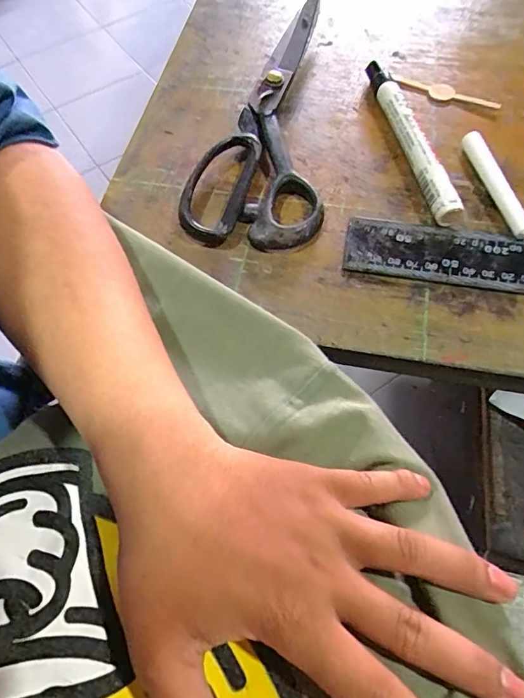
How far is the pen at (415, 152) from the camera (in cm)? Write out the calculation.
Edge pixels: (372, 60), (453, 220)
Actual size parallel to the image plane ≈ 11.6 cm
Size in the image = sqrt((453 - 372)^2 + (220 - 60)^2) = 179 px
Focal length ≈ 460 px
Distance = focal length * actual size / size in the image = 460 * 11.6 / 179 = 29.8 cm
